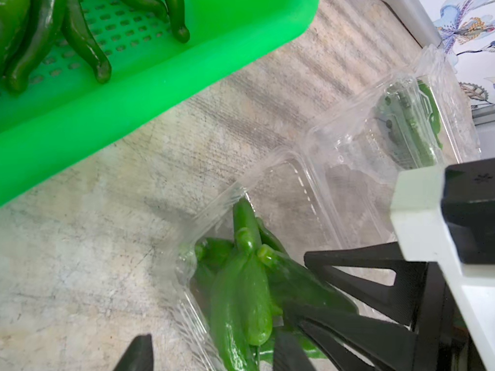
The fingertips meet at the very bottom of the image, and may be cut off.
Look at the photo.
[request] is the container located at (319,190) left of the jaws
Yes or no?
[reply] No
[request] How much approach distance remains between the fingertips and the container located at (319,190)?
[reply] 0.225 metres
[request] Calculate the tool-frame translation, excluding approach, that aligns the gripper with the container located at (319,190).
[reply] 0.105 metres right, 0.081 metres down
